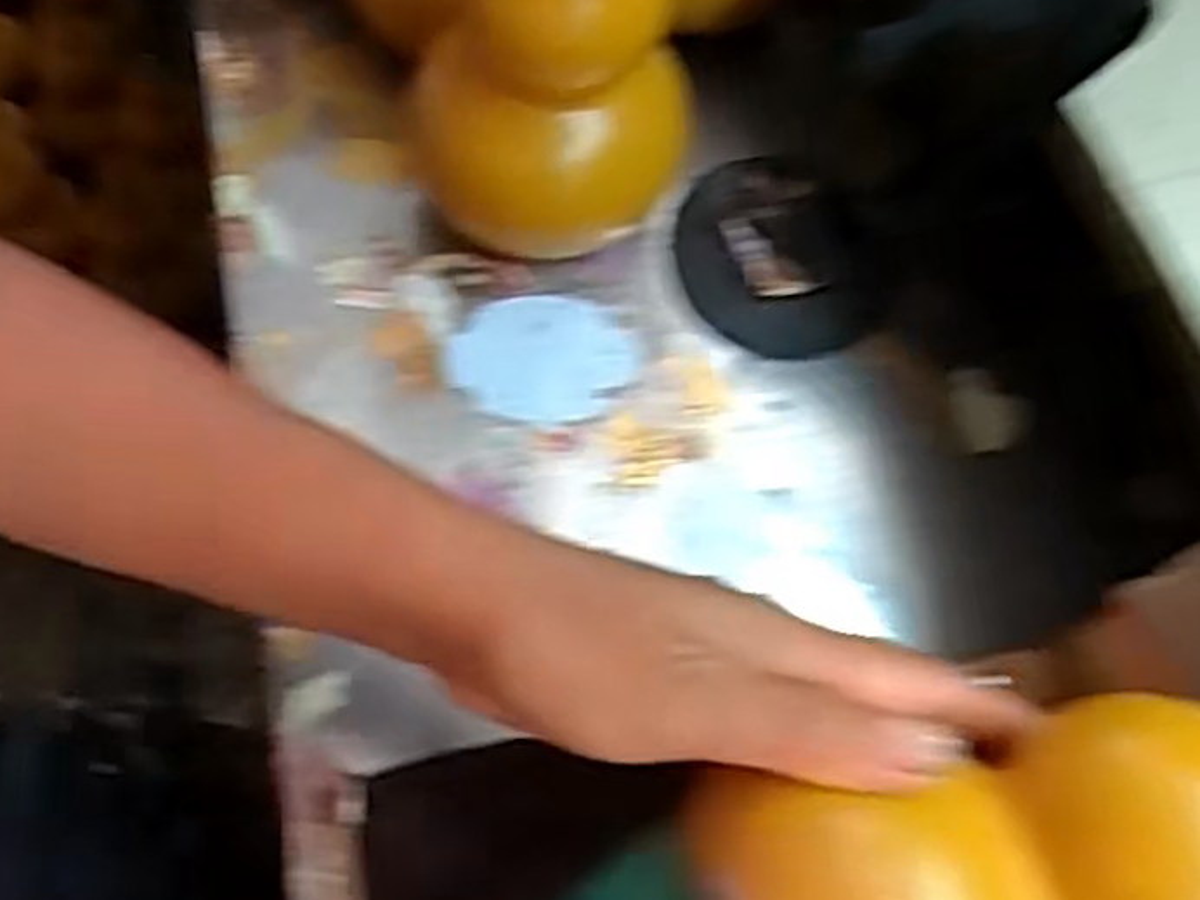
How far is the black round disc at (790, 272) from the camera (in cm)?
49.1
